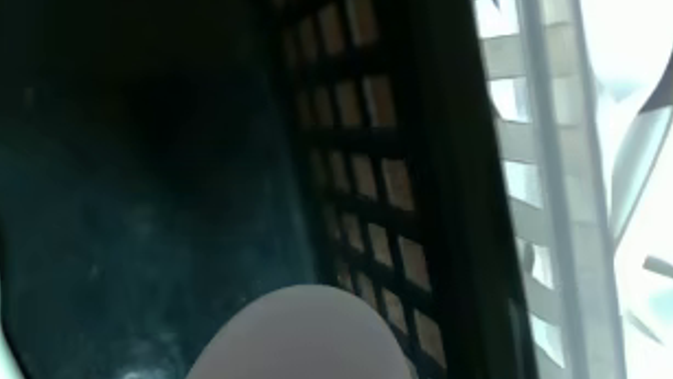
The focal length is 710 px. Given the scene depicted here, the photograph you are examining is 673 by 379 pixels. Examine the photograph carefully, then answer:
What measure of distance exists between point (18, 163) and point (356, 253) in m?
0.08

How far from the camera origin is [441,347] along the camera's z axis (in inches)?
4.50

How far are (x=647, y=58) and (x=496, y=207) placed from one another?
93mm

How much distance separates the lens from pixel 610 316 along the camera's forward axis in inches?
7.03

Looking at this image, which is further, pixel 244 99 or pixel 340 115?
pixel 244 99

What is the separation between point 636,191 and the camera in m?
0.18

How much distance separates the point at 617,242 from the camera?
178mm

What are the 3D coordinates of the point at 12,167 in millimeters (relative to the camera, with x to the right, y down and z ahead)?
(-74, -5, 157)

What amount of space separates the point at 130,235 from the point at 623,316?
12.1cm

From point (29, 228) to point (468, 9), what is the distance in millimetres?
113

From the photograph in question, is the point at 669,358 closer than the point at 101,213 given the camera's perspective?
No

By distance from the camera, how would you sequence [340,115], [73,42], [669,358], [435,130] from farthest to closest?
[669,358]
[73,42]
[340,115]
[435,130]

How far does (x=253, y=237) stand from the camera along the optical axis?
170 millimetres

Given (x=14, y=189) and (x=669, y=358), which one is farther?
(x=669, y=358)

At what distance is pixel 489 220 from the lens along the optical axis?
100 millimetres

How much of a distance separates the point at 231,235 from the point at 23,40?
0.210 ft

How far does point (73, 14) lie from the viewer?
0.16 meters

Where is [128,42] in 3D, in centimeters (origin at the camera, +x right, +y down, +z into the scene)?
(-4.7, -3.3, 15.9)

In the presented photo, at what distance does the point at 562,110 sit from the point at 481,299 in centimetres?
8.1

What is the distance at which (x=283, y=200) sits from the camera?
0.556 feet

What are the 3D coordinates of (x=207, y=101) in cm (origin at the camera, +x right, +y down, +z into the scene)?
(-3.0, -2.0, 16.4)

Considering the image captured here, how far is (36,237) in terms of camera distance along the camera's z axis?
0.524 ft

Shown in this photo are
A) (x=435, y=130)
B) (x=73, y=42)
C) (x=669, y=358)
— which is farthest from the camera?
(x=669, y=358)
